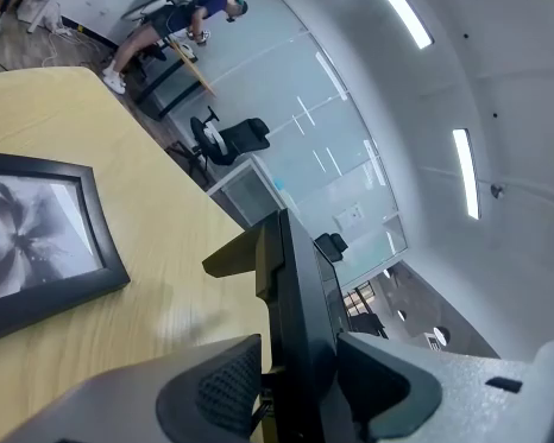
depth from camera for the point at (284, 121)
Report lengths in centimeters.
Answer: about 246.8 centimeters
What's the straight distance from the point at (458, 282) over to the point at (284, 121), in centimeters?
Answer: about 391.2 centimeters
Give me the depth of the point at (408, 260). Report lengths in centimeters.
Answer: about 312.2 centimeters
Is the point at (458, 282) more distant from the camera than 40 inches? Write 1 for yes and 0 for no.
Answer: 1
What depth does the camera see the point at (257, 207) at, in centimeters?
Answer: about 283.9 centimeters
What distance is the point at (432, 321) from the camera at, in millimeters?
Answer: about 3959 millimeters
